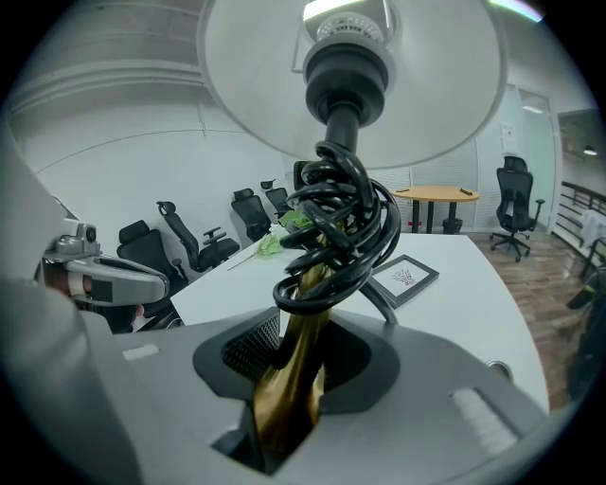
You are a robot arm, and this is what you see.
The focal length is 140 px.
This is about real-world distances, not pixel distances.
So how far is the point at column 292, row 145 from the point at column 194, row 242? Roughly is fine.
approximately 1.7 m

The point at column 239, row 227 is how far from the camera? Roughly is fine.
approximately 2.1 m

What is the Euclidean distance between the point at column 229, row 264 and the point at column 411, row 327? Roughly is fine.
approximately 0.6 m

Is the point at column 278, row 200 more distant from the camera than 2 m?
yep

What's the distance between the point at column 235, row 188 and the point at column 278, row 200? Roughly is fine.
approximately 0.8 m

